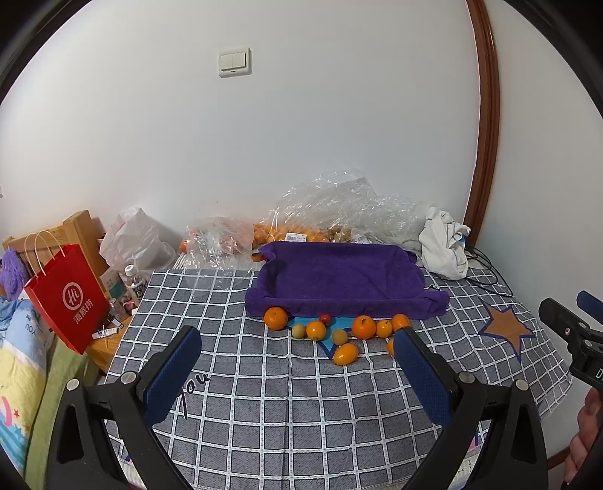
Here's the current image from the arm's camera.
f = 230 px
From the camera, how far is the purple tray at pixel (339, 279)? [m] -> 0.505 meters
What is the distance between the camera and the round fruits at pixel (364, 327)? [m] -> 0.364 meters
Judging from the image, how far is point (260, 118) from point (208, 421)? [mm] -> 672 millimeters
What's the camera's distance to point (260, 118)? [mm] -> 534 millimeters
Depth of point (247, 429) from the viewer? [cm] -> 24.6 centimeters
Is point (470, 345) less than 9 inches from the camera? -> no
